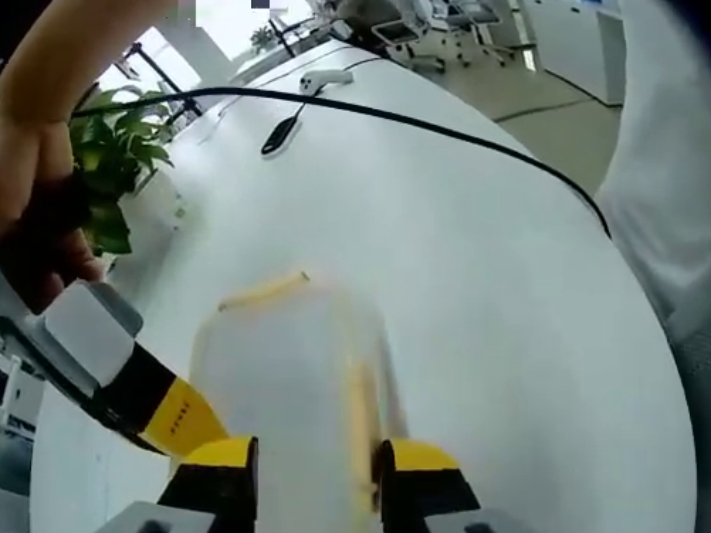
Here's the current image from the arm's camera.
Query: In this picture, how far from the camera is pixel 139,255?
Result: around 44.4 cm
Query: Can you measure pixel 266,74 to pixel 139,255?
Result: around 123.8 cm
Query: How far is pixel 266,74 from me, looking through this camera?
Result: around 123.5 cm
Query: From where the camera stands, is pixel 454,486 or pixel 495,75 closer?
Result: pixel 454,486
Query: Give me the depth of pixel 517,394.
Result: around 14.6 cm
Query: Is pixel 283,522 further back in the scene than pixel 244,197? Write 1 for yes and 0 for no.
Result: 0
Query: what's the real distance pixel 454,486 to pixel 517,394
Result: around 10.2 cm
Query: How far off is pixel 283,522 from pixel 244,197?
Result: around 40.6 cm
